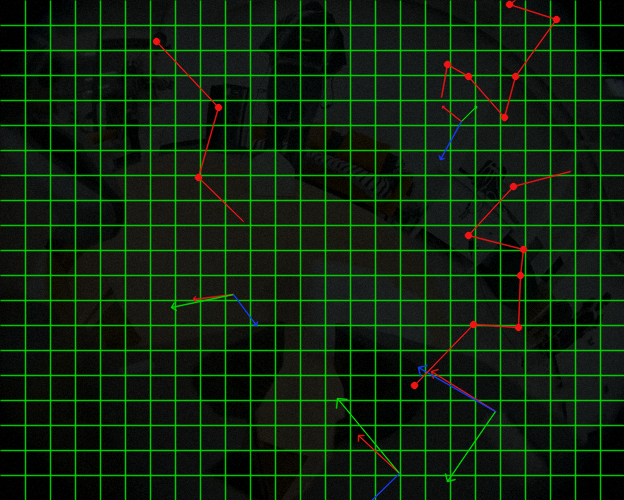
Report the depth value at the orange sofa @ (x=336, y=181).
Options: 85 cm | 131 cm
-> 131 cm
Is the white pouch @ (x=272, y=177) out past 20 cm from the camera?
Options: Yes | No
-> Yes
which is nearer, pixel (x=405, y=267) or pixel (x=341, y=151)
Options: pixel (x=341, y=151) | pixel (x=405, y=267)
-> pixel (x=405, y=267)
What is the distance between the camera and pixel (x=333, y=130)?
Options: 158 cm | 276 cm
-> 158 cm
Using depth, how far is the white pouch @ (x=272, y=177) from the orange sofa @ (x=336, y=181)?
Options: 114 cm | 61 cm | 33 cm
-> 114 cm
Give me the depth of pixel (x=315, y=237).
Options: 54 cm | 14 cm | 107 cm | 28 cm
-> 28 cm
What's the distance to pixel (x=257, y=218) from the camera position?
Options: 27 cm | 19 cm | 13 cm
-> 27 cm
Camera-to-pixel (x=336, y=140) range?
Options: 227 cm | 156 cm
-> 156 cm
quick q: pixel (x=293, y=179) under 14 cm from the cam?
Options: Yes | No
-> No
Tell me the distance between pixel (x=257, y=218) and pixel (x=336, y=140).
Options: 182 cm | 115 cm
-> 182 cm
